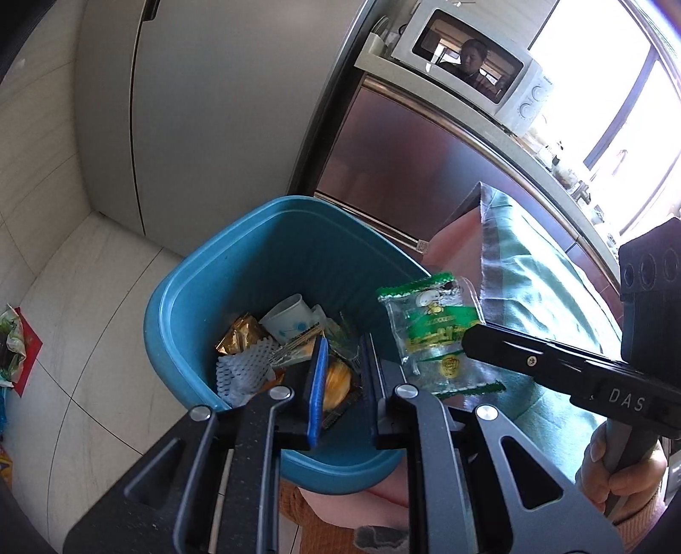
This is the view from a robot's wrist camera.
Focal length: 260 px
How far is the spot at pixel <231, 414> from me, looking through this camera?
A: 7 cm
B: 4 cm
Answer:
A
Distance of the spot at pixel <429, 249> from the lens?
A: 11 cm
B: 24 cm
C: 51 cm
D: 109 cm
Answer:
C
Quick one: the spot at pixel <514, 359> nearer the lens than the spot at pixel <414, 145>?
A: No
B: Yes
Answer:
B
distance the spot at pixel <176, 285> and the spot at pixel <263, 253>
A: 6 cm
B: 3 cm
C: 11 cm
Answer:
C
